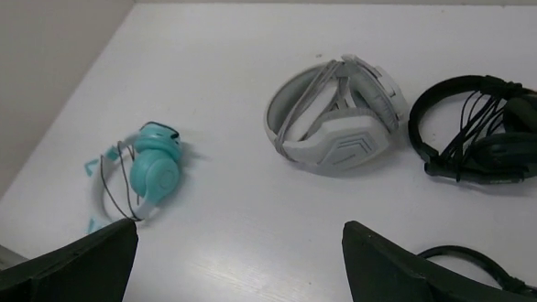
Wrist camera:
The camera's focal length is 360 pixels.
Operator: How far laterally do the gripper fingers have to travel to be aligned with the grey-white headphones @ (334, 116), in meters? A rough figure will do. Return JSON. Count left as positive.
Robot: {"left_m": -0.12}
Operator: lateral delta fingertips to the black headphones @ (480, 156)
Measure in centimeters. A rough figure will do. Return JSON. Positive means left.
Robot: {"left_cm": -30}
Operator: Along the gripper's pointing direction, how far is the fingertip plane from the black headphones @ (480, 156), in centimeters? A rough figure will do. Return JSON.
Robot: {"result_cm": 24}
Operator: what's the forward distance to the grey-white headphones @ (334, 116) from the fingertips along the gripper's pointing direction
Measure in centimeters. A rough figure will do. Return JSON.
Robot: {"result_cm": 31}
